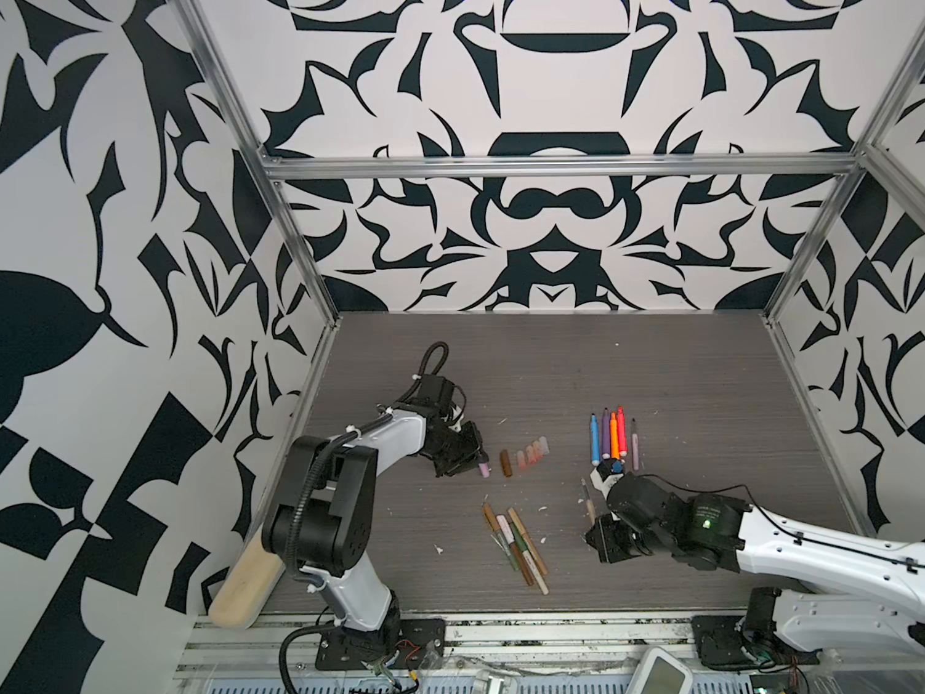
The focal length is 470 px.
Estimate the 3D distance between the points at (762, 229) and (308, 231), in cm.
105.9
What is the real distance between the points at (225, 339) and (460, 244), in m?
0.528
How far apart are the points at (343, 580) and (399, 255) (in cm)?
79.6
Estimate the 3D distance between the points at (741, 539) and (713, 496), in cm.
6.2
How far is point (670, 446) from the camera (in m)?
0.989
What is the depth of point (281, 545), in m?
0.473
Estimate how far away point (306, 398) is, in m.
1.125
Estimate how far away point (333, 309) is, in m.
1.257
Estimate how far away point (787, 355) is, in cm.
120.6
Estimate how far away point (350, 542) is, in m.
0.490
